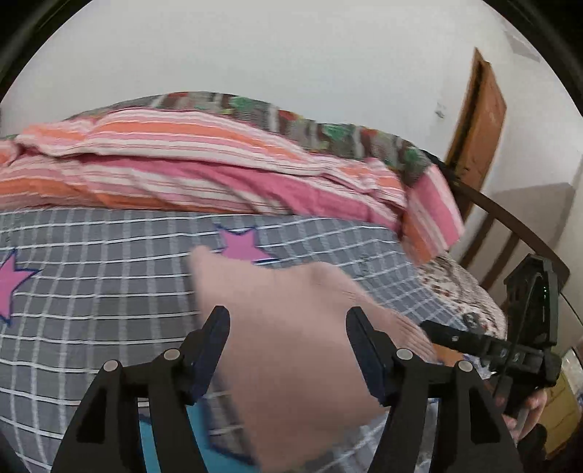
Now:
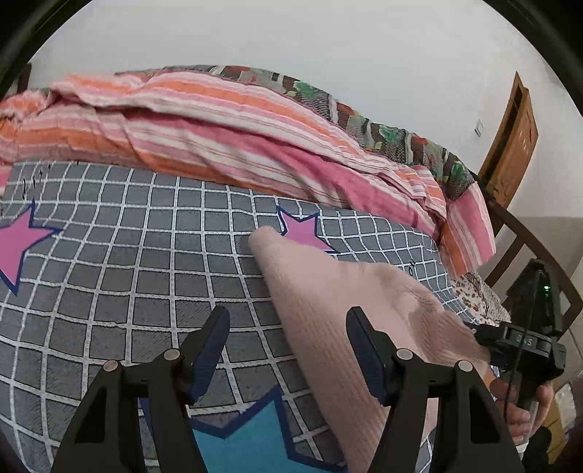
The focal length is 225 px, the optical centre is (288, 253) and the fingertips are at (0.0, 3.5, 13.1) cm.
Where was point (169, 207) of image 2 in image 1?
[120, 239]
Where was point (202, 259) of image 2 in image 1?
[148, 282]
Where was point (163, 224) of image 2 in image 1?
[116, 255]
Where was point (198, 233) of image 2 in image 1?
[144, 259]
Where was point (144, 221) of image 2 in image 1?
[101, 255]
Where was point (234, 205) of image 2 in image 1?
[176, 229]
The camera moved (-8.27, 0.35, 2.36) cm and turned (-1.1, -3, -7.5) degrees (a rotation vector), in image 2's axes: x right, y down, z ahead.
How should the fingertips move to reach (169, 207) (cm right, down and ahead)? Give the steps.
In image 1: (120, 239)
Lens distortion: too large to triangulate
Estimated depth ≈ 29.1 cm
Right of the camera ≈ -17.3 cm
Down from the camera ≈ -6.8 cm
From the fingertips = (right, down, depth) - fingertips = (-17.3, -6.8, 29.1) - (0.0, 3.5, 13.1) = (-17.3, -10.3, 16.0) cm
If I closed now, would that point be between the fingertips? no
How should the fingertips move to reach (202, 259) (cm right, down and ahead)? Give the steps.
In image 1: (148, 282)
Lens distortion: too large to triangulate
Estimated depth ≈ 26.6 cm
Right of the camera ≈ -10.7 cm
Down from the camera ≈ 0.7 cm
From the fingertips = (right, down, depth) - fingertips = (-10.7, 0.7, 26.6) - (0.0, 3.5, 13.1) = (-10.7, -2.8, 13.5) cm
If I closed now, would that point be between the fingertips? no
